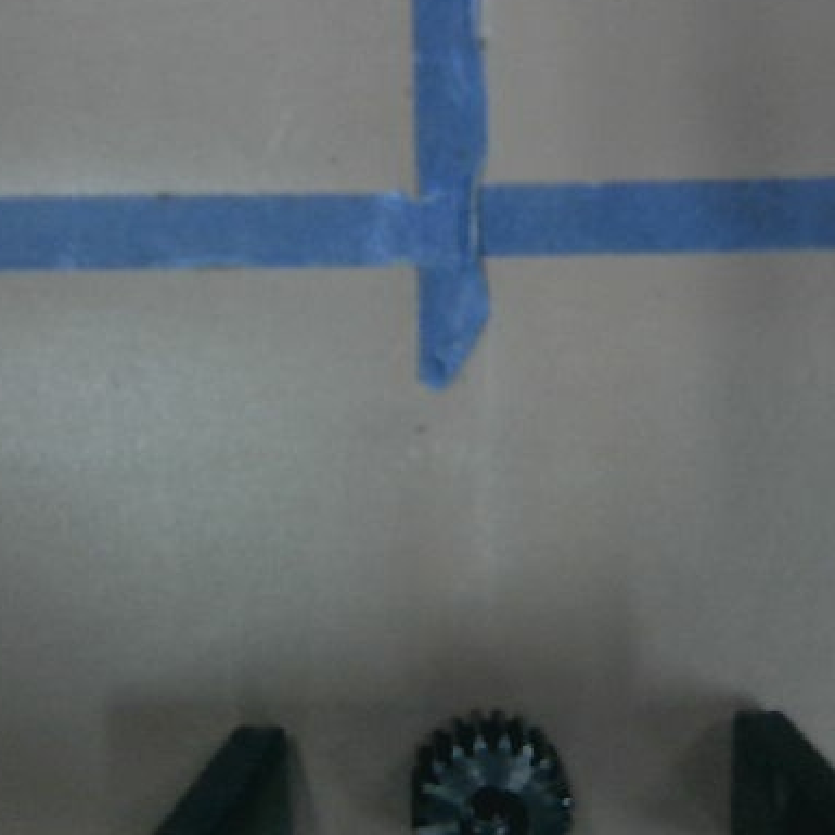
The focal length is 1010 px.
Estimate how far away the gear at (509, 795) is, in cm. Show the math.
Actual span ≈ 2.1 cm
Opposite edges: (415, 826), (562, 778)
Span in pixels = sqrt((562 - 415)^2 + (826 - 778)^2) = 155 px
Depth = focal length * actual span / span in pixels = 1010 * 2.1 / 155 = 13.7 cm
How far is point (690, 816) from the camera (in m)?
0.15
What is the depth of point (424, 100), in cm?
13.8
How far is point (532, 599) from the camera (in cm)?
14.4
